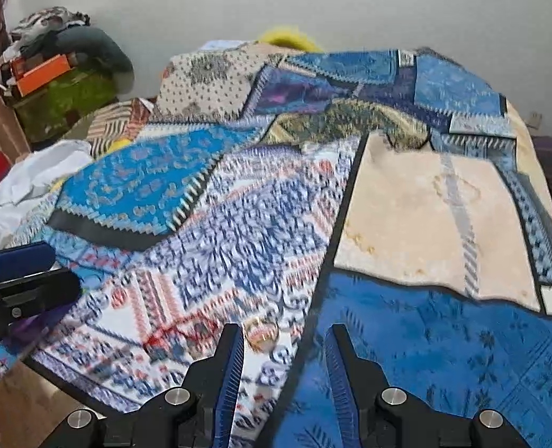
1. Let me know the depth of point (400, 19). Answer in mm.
approximately 1133 mm
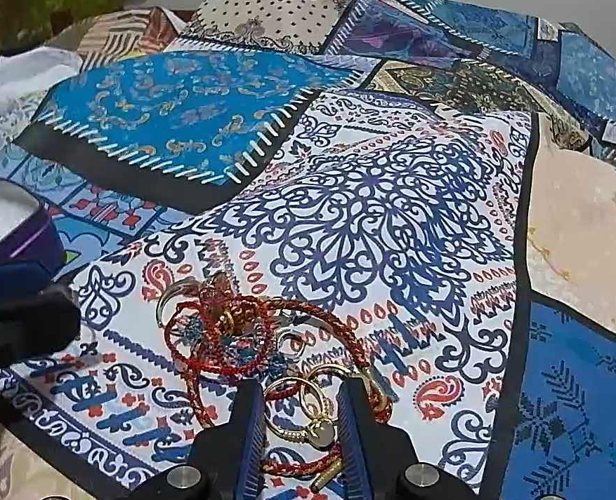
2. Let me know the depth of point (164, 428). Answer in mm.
approximately 108 mm
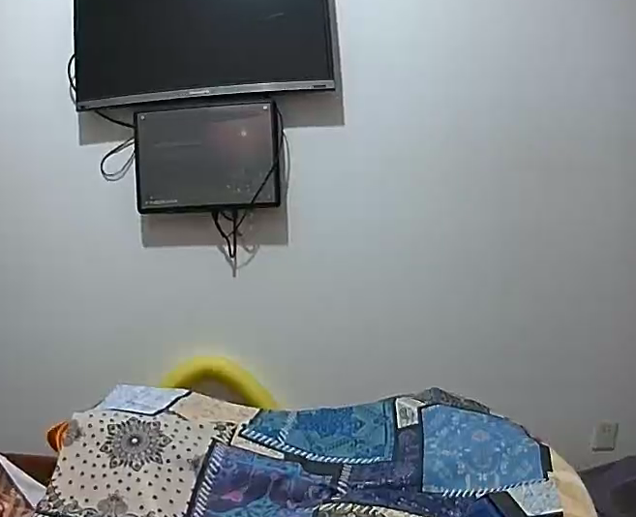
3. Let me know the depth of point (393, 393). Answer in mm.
approximately 1707 mm
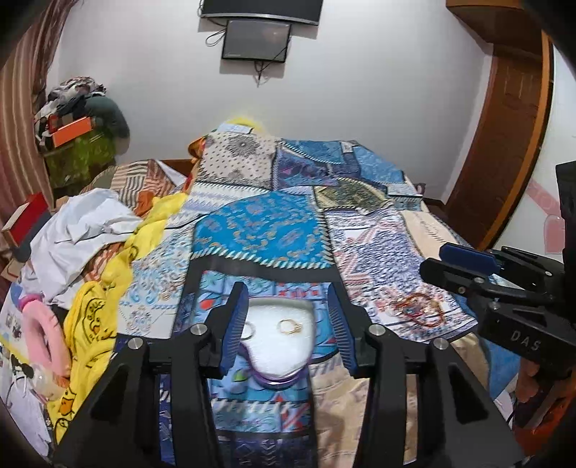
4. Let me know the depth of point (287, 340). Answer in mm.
approximately 202 mm
